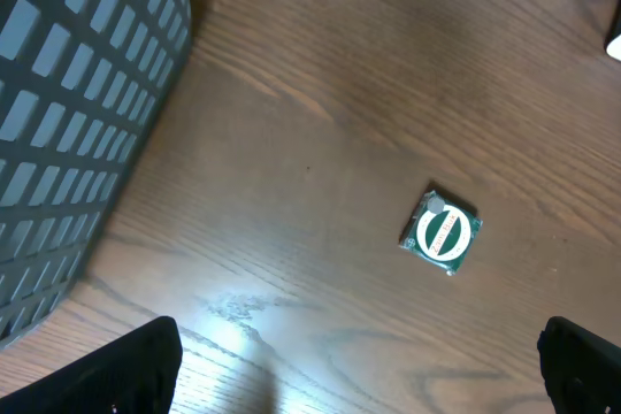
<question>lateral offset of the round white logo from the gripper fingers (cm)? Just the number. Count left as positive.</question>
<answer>-7.5</answer>
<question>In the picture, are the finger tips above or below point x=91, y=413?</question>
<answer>above</answer>
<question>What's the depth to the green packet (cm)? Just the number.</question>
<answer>37.7</answer>
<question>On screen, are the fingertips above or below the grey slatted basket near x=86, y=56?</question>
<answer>below</answer>
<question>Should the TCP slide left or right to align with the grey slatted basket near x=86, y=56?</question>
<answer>left</answer>
